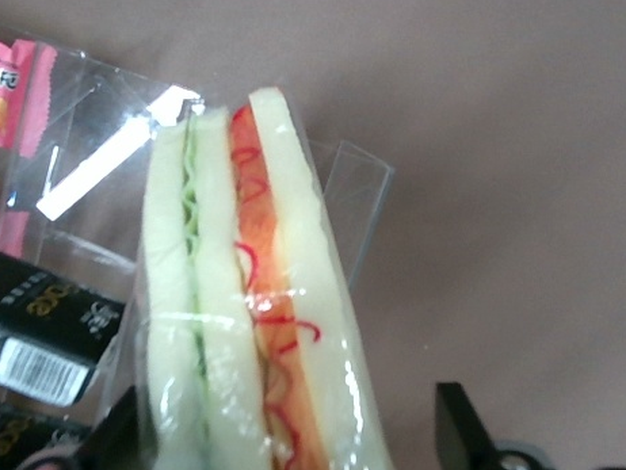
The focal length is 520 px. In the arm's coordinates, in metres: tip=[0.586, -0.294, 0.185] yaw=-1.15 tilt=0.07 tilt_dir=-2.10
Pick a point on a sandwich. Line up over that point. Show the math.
Sandwich: pixel (271, 450)
Going straight down, the gripper lands at: (301, 392)
Gap right in the picture ≈ -0.005 m
Gap up in the picture ≈ 0.008 m, after correcting for the viewing angle (in raw pixels, the point is below the landing spot)
Picture right, in the arm's axes = (cos(yaw), sin(yaw)) = (cos(-1.15), sin(-1.15)) = (0.408, -0.913)
Picture up, in the arm's axes = (-sin(yaw), cos(yaw)) = (0.913, 0.408)
Move = gap right × picture right + gap up × picture up = -0.005 × (0.408, -0.913) + 0.008 × (0.913, 0.408) = (0.005, 0.008) m
Goal = tip + move = (0.586, -0.294) + (0.005, 0.008) = (0.591, -0.286) m
Length of the move = √(0.005² + 0.008²) = 0.009 m
Already lined up (within 0.02 m)? 0.009 < 0.02, so yes
